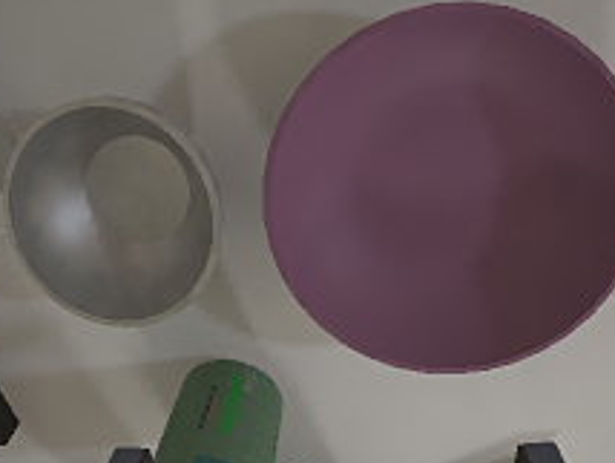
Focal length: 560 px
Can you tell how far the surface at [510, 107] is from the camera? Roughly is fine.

Approximately 8 inches.

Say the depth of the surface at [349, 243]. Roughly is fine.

Approximately 9 inches.

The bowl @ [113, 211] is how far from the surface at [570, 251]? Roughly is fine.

Approximately 8 inches.

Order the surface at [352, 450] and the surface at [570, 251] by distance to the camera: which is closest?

The surface at [570, 251].

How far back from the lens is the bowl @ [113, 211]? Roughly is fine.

Approximately 9 inches.

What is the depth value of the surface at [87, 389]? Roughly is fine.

Approximately 11 inches.

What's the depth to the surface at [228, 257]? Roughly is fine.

Approximately 10 inches.

